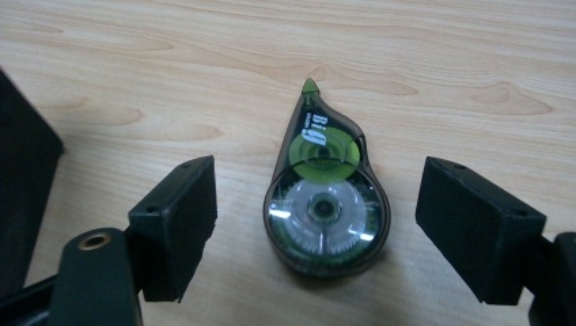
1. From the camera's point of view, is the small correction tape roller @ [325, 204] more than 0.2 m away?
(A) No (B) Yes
(A)
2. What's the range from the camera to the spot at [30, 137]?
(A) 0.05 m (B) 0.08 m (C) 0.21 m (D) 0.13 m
(D)
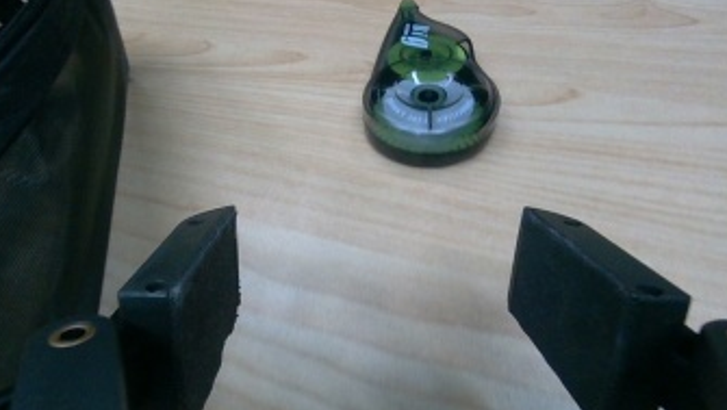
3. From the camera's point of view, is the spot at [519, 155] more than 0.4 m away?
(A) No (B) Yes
(A)
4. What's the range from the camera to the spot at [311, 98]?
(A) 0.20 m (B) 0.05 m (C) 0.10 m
(A)
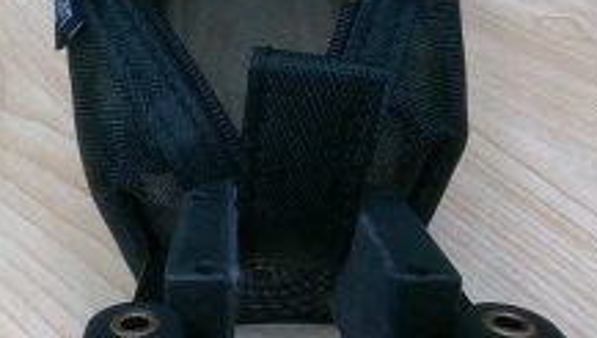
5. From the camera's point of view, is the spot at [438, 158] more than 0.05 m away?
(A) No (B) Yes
(B)
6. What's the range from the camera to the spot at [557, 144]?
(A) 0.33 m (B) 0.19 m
(B)
